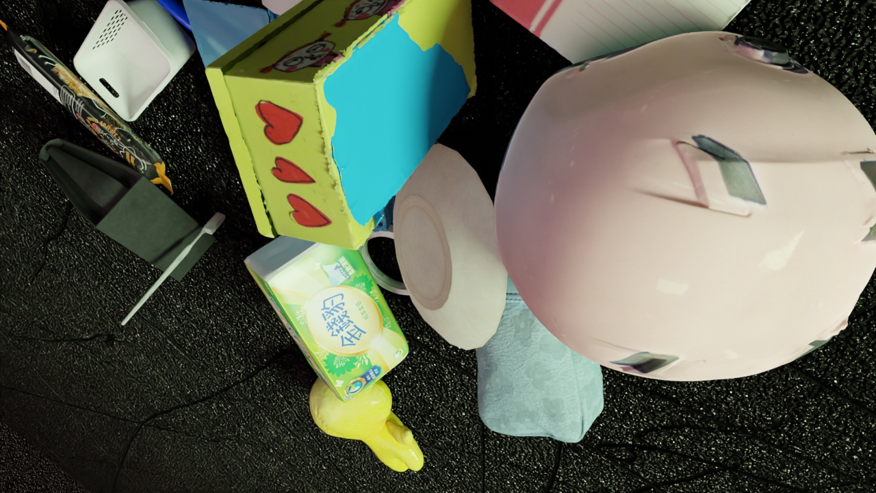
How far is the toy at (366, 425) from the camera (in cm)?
87.8
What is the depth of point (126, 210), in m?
0.725
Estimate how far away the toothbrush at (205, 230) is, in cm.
73.2
